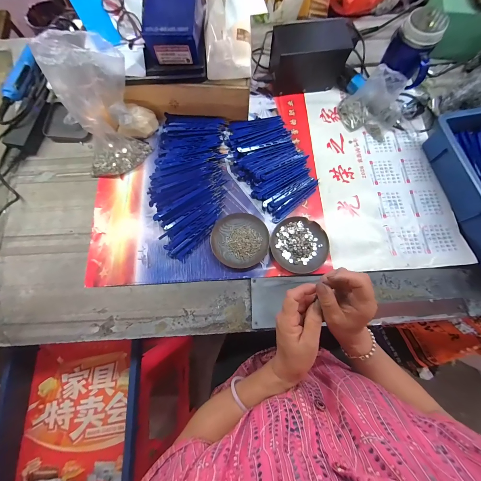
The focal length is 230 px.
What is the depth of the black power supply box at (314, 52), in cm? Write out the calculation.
Endpoints: (271, 40), (357, 40)
Real span ≈ 20.5 cm
Apparent span = 357 - 271 = 86 px
Depth = focal length · real span / apparent span = 230 · 20.5 / 86 = 54.8 cm
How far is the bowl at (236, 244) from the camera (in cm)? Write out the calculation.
Endpoints: (209, 241), (269, 241)
Real span ≈ 12.3 cm
Apparent span = 269 - 209 = 60 px
Depth = focal length · real span / apparent span = 230 · 12.3 / 60 = 47.1 cm
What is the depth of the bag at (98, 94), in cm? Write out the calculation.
Endpoints: (54, 29), (127, 173)
Real span ≈ 32.0 cm
Apparent span = √((127 - 54)² + (173 - 29)²) = 161 px
Depth = focal length · real span / apparent span = 230 · 32.0 / 161 = 45.7 cm
